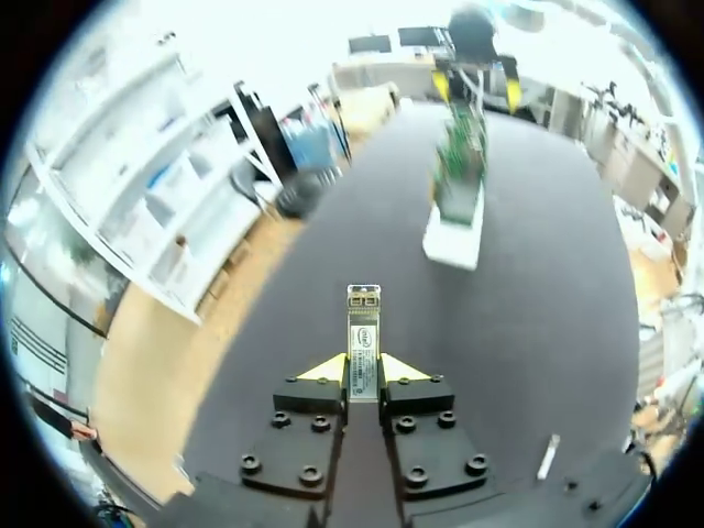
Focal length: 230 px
The distance between the lens and the optical module is 4.5 inches.
The optical module is approximately 0.6 inches in width.
